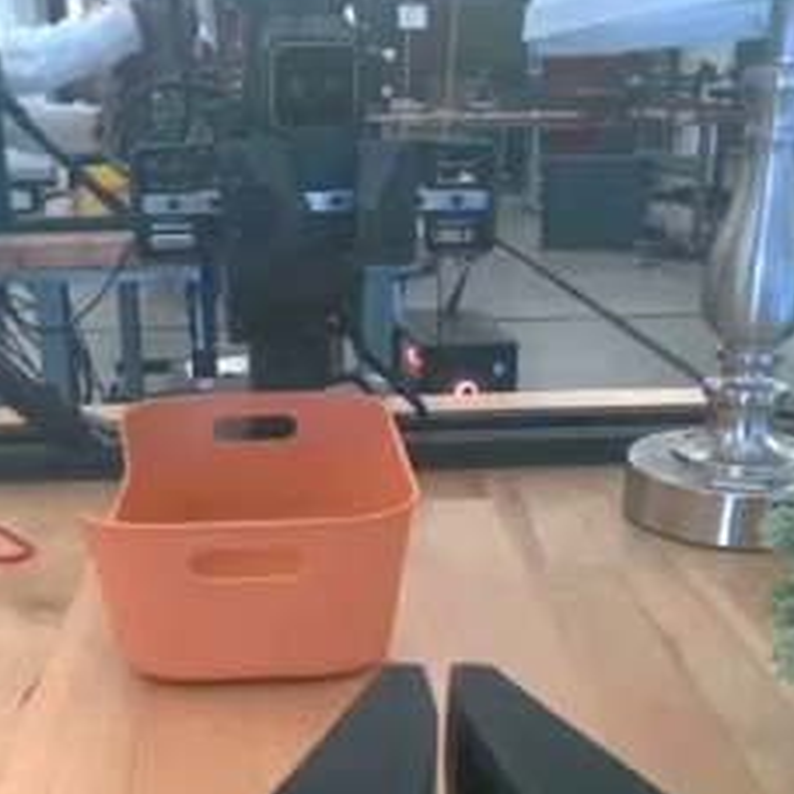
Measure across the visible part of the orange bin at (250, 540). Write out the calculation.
Real span ≈ 12.8 cm
Edges: (89, 542), (407, 532)
Apparent span = √((407 − 89)² + (542 − 532)²) = 318 px
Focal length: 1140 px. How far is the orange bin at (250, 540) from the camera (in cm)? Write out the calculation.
Distance = focal length × real span ÷ apparent span = 1140 × 12.8 ÷ 318 = 45.9 cm
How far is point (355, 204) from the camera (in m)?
0.551
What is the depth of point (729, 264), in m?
0.619
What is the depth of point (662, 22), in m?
0.553
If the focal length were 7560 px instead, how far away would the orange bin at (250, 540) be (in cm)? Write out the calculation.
Distance = focal length × real span ÷ apparent span = 7560 × 12.8 ÷ 318 = 304.3 cm
